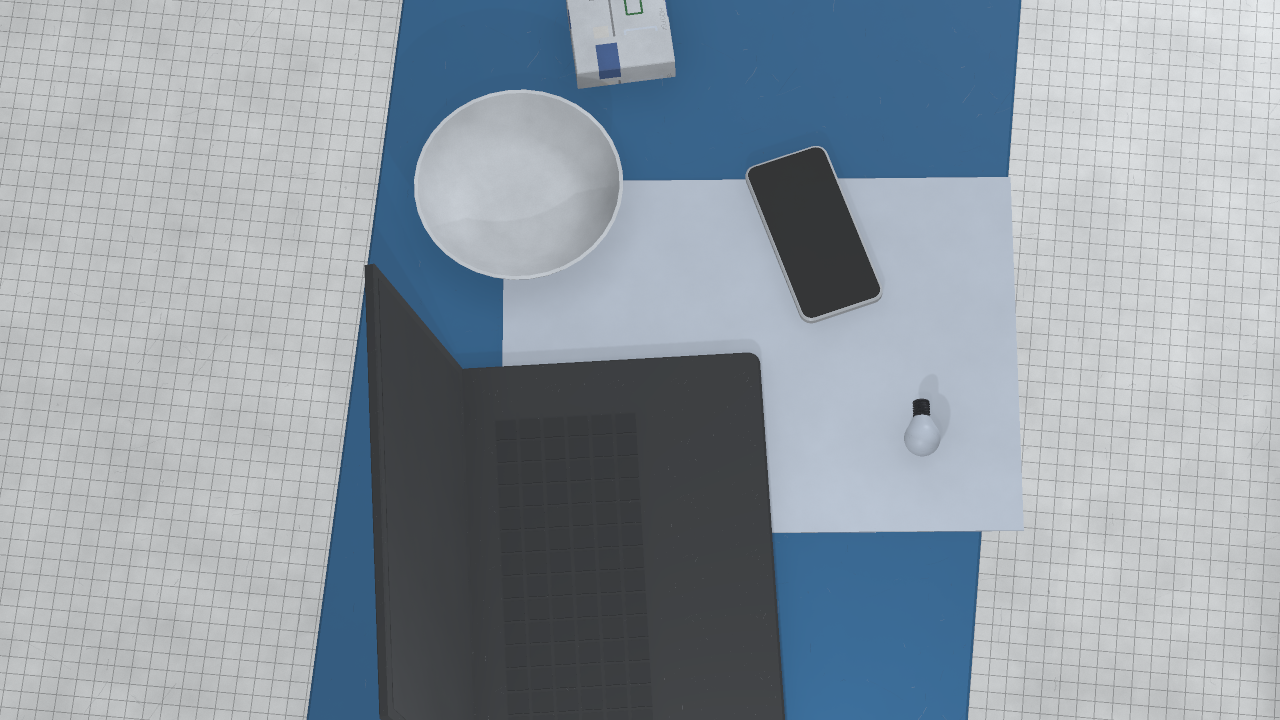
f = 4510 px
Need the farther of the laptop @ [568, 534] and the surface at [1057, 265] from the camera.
The surface at [1057, 265] is the more distant one.
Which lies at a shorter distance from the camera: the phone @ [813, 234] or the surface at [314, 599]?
Looks like the phone @ [813, 234].
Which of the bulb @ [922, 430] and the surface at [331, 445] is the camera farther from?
I think the surface at [331, 445].
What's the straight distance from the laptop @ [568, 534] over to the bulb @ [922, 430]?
Around 1.0 ft.
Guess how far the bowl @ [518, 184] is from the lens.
It's roughly 12.0 ft from the lens.
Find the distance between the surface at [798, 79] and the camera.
Maybe 12.1 ft.
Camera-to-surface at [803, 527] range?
About 11.6 ft.
